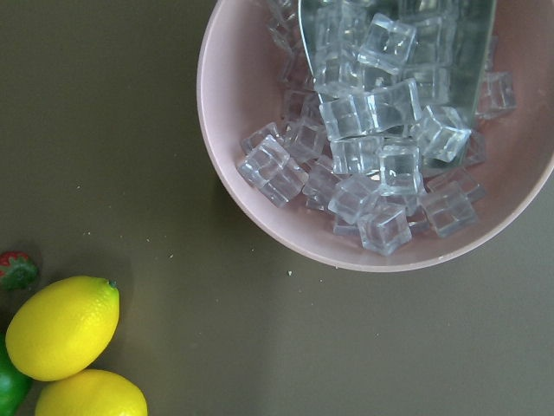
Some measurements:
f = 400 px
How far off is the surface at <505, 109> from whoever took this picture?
The picture puts the surface at <505, 109> at a depth of 9.8 in.
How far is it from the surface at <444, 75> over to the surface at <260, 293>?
Taking depth into account, the surface at <444, 75> and the surface at <260, 293> are 8.1 in apart.
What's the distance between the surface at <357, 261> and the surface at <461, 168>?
The estimated distance from the surface at <461, 168> to the surface at <357, 261> is 3.5 in.
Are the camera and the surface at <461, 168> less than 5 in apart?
no
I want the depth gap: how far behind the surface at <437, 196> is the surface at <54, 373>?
From the camera, the surface at <54, 373> is more distant than the surface at <437, 196> by 2.0 in.
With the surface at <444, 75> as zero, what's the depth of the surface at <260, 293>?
Seen from the camera, the surface at <260, 293> lies further off than the surface at <444, 75> by about 4.1 in.
